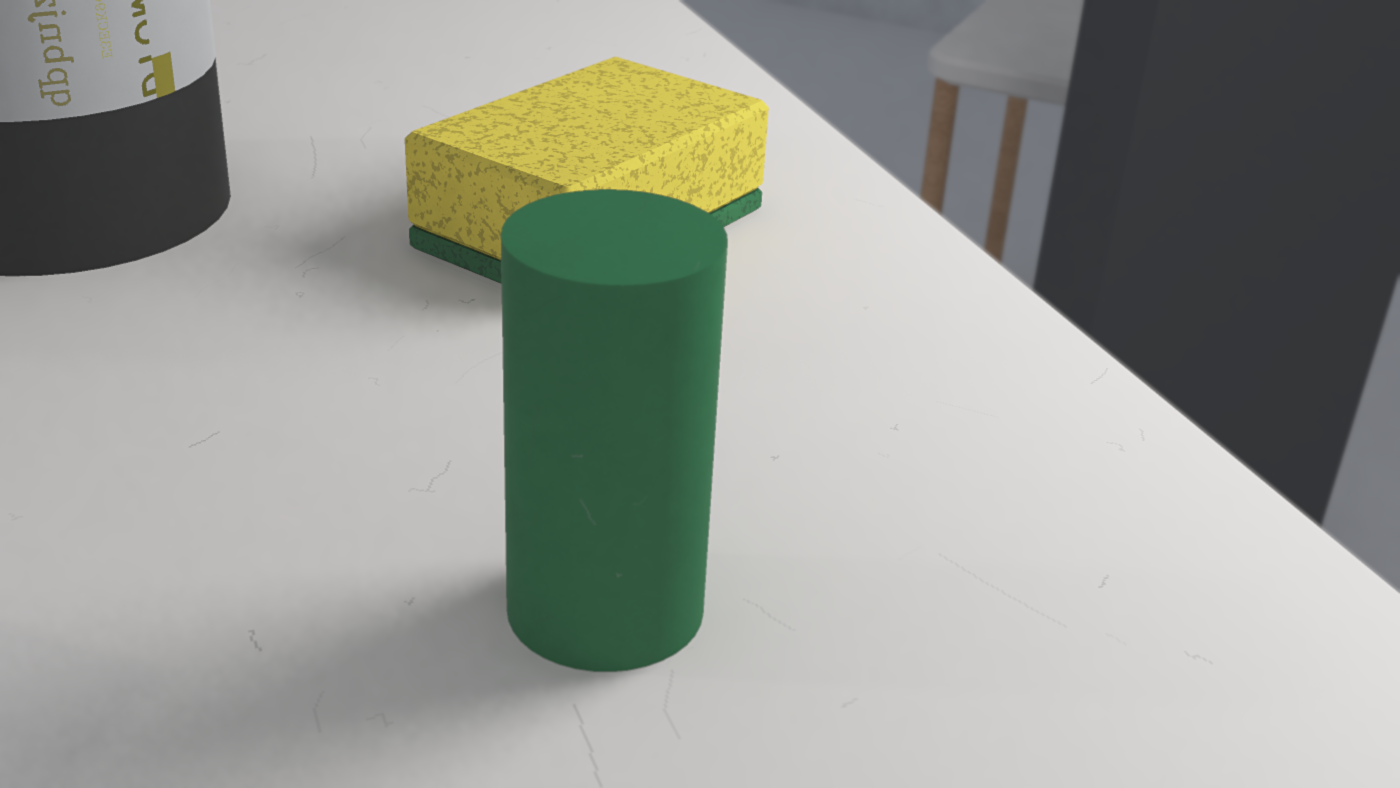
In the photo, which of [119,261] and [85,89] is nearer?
[85,89]

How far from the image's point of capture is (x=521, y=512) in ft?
0.855

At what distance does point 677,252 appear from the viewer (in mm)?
242

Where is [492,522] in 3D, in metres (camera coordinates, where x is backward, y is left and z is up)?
(-0.306, 0.041, -0.025)

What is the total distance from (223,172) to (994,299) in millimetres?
207

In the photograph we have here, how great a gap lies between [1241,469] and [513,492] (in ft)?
0.543

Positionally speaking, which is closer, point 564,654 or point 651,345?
point 651,345

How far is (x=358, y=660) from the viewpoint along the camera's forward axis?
269mm

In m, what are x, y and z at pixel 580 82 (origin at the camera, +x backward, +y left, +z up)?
(-0.431, 0.033, 0.086)

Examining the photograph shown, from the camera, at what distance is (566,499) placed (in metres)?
0.252

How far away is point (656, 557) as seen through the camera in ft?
0.853

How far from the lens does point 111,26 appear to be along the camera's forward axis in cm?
36.6

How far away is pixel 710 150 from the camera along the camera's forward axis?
0.410m

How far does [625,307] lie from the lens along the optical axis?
0.767ft

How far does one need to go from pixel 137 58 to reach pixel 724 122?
146mm

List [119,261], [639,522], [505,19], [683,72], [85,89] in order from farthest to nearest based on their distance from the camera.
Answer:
[505,19], [683,72], [119,261], [85,89], [639,522]

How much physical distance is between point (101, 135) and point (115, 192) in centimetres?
1.5
